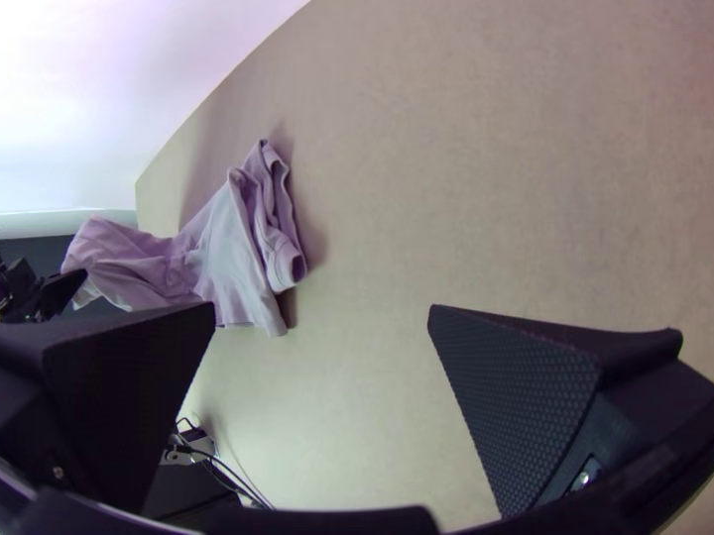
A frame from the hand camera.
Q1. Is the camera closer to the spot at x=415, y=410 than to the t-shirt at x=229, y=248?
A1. Yes

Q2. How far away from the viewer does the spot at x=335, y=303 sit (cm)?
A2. 32.8 centimetres from the camera.

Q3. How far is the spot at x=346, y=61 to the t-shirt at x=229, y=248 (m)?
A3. Around 0.272 metres, point to point.

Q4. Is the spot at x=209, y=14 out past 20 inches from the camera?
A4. No

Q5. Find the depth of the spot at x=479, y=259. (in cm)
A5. The depth is 22.9 centimetres.

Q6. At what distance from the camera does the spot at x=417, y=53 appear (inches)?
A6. Approximately 9.0 inches.

